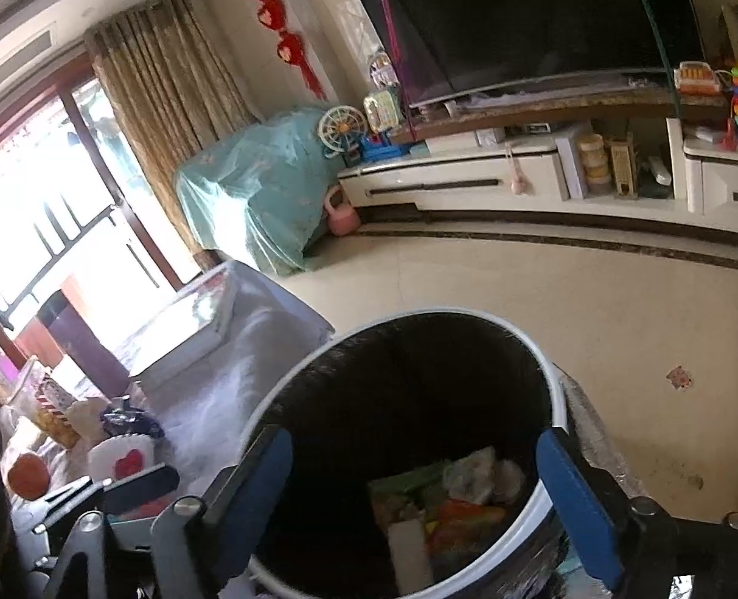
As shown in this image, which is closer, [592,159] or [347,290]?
[592,159]

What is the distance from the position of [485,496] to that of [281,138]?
5.996ft

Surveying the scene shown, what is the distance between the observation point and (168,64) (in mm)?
1736

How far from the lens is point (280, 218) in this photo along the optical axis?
1.593 meters

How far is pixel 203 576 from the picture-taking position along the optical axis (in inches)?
2.07

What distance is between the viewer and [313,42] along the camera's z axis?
1.554m

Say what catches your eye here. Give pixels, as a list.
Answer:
- purple cup (81, 338)

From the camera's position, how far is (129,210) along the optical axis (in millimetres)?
1871

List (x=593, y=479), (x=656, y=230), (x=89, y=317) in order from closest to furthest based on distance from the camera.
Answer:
(x=593, y=479)
(x=656, y=230)
(x=89, y=317)

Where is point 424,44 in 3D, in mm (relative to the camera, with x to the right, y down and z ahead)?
(181, -976, 1181)

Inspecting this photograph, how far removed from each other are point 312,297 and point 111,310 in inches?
85.85

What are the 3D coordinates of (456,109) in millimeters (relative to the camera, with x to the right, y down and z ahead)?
(302, -703, 1233)

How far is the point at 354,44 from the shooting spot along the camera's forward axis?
5.046 feet

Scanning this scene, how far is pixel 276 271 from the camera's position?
1704mm

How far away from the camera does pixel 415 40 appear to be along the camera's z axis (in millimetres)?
1194

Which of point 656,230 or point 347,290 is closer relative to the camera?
point 656,230

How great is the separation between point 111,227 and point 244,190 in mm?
1724

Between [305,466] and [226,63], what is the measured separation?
2.574m
